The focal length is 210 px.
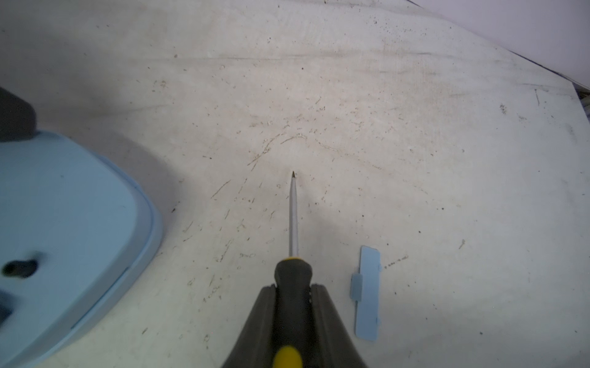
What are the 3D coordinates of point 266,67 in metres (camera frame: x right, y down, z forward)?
(-0.025, -0.108, 0.215)

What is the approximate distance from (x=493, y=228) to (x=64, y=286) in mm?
323

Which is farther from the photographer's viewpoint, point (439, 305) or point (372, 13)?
point (372, 13)

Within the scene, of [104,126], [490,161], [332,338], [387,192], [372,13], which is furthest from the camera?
[372,13]

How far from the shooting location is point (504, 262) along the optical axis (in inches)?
7.68

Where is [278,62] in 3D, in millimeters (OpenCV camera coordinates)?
(-13, -117, 222)

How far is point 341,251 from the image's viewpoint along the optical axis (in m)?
0.162

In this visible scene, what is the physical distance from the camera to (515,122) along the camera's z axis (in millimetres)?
286

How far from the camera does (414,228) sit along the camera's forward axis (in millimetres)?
186

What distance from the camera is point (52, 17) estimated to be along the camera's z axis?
17.8 centimetres

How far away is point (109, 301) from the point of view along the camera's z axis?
107 mm

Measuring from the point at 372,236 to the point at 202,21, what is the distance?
260mm

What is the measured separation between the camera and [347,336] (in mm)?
67

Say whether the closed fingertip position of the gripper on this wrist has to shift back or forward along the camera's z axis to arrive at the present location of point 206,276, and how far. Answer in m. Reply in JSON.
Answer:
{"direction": "forward", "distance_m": 0.040}

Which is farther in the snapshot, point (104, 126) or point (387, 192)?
point (387, 192)

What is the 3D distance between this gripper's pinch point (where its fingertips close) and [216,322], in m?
0.065

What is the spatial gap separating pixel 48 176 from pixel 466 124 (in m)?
0.379

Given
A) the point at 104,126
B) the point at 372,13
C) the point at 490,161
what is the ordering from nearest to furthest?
the point at 104,126 < the point at 490,161 < the point at 372,13

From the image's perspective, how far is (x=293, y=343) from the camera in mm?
69

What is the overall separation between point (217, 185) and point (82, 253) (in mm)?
80

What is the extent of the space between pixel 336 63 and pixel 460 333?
0.870 ft

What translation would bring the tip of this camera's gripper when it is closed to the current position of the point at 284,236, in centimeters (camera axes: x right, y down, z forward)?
(-0.6, -1.0, 6.1)

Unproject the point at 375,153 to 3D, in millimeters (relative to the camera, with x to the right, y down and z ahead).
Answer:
(84, -24, 207)

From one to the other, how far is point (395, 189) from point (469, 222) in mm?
82

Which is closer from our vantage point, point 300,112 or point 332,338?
point 332,338

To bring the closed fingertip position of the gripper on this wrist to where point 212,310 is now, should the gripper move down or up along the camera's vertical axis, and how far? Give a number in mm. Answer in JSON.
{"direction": "down", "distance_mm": 26}

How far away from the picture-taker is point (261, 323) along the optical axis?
71 mm
